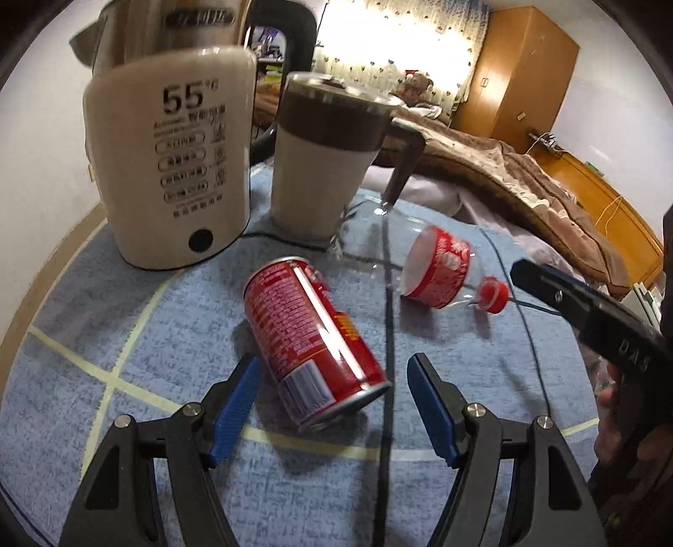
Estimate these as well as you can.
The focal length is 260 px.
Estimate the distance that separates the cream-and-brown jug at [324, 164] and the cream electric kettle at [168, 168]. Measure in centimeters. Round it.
10

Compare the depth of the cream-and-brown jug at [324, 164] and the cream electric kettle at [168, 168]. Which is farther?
cream-and-brown jug

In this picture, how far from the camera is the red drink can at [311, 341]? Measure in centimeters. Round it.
11

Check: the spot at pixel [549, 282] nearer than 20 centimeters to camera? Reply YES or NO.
YES

